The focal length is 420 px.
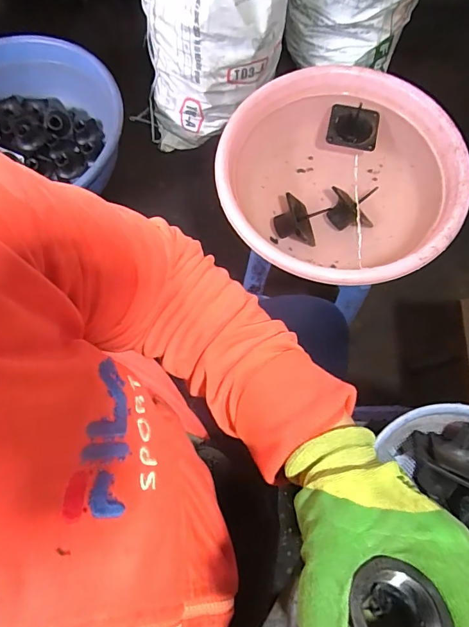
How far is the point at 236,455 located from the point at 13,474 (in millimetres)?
245

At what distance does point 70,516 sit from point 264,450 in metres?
0.12

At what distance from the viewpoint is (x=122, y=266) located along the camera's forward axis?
0.26 metres

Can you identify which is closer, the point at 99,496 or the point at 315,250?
the point at 99,496

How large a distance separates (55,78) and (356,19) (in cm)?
96.4

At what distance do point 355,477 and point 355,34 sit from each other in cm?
141.9

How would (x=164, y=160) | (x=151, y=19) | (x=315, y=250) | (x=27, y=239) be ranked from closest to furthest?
1. (x=27, y=239)
2. (x=315, y=250)
3. (x=151, y=19)
4. (x=164, y=160)

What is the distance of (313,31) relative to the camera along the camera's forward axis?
125.8 centimetres

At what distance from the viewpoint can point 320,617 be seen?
184mm

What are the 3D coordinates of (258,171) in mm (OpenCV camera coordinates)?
(48, -282, 828)

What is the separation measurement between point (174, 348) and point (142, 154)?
50.73 inches

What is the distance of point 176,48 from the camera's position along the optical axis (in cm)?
113.5

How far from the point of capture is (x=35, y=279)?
7.57 inches

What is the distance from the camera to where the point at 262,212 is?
801 millimetres

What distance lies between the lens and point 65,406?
7.17 inches

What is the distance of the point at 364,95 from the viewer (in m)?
0.79

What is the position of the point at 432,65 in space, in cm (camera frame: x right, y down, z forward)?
(71.7, -89.7, 148.0)

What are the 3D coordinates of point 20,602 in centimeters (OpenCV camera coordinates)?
(-7.9, 10.6, 15.9)

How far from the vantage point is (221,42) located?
3.540 ft

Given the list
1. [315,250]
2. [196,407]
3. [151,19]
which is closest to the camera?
[196,407]

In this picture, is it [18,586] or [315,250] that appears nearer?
[18,586]

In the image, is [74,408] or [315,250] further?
[315,250]

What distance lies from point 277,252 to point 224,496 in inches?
15.94
